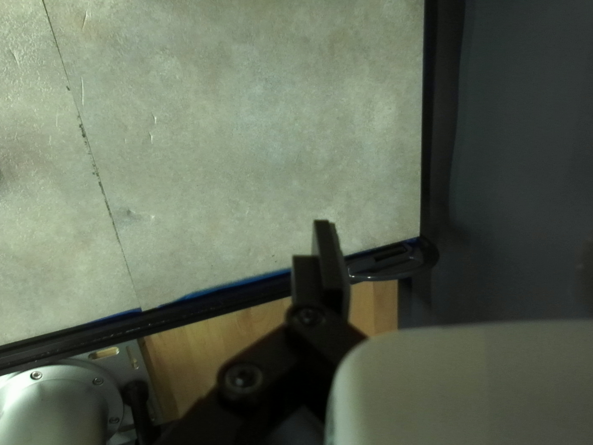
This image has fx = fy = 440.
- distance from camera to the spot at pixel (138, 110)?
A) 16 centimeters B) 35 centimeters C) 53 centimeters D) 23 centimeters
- B
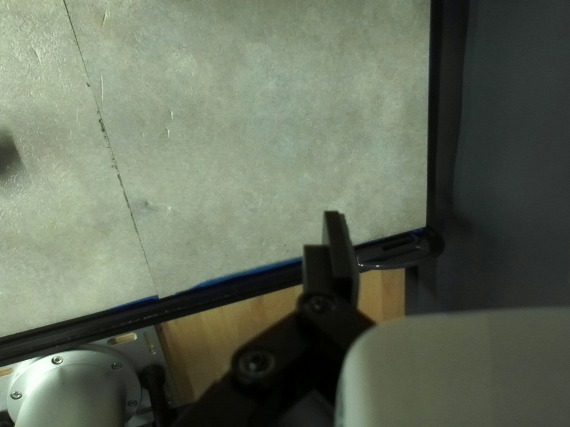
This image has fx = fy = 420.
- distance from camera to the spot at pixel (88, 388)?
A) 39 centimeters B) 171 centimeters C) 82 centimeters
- A
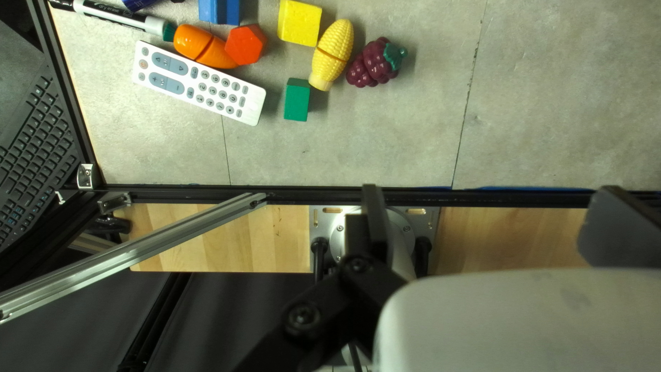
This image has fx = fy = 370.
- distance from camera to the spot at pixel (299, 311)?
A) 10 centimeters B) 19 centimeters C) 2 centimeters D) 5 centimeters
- A
